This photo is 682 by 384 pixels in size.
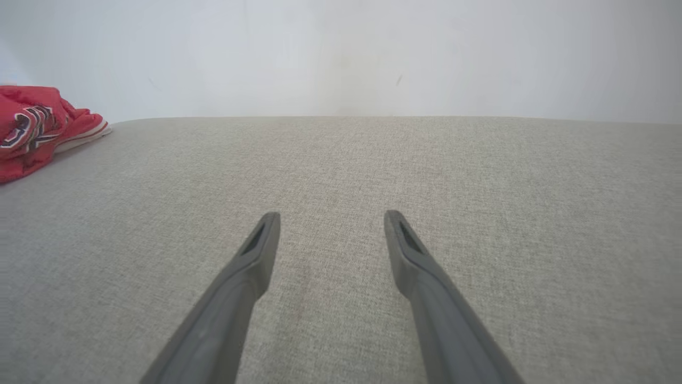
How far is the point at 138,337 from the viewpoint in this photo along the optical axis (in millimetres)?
122

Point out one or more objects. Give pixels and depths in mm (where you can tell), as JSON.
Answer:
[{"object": "pale wall", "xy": [341, 53], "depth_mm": 449}, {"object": "garment", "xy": [32, 128]}]

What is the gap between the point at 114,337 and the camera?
0.406 feet

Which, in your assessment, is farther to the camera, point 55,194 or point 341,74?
point 341,74

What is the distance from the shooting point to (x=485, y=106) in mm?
427

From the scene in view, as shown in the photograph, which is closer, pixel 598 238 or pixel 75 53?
pixel 598 238

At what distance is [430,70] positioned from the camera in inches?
16.63

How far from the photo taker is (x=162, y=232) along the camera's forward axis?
6.88 inches

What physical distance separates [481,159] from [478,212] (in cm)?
7.0

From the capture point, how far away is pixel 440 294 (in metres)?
0.073

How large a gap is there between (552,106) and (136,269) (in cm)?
55.2

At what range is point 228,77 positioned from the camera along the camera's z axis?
540mm

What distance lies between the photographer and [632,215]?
0.142m

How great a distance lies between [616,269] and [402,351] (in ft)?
0.367

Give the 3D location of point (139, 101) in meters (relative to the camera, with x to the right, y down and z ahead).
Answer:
(-0.528, -0.285, 0.655)

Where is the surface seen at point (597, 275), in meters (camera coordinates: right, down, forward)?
(0.119, 0.030, 0.118)

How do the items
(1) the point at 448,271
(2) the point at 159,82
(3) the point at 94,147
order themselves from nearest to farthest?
(1) the point at 448,271
(3) the point at 94,147
(2) the point at 159,82

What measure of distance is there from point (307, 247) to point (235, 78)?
20.81 inches
